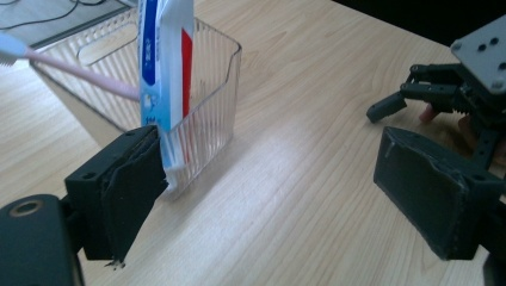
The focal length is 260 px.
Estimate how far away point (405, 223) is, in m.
0.232
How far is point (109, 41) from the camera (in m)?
0.203
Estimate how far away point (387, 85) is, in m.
0.345
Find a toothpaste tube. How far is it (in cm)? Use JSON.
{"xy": [166, 14], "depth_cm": 18.5}
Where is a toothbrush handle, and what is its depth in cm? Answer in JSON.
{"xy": [111, 85], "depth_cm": 20.1}
